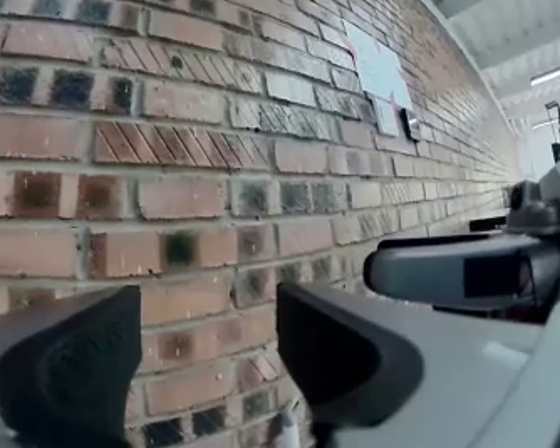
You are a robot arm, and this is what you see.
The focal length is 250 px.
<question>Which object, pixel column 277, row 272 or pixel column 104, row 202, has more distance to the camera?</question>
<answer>pixel column 277, row 272</answer>
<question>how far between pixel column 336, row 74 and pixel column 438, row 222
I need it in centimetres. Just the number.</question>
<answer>56.3</answer>
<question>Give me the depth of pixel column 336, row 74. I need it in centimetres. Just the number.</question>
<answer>48.1</answer>
